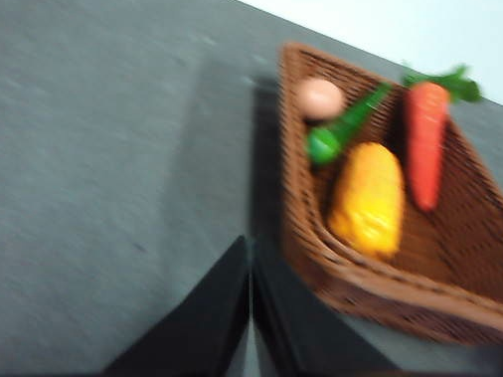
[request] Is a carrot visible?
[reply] Yes
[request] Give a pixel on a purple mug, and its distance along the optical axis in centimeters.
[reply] I'd need a view that shows the purple mug, and this one doesn't.
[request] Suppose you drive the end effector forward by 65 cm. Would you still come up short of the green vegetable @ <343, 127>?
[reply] No
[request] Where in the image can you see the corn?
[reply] <368, 198>
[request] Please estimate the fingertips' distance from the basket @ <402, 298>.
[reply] 13.9 cm
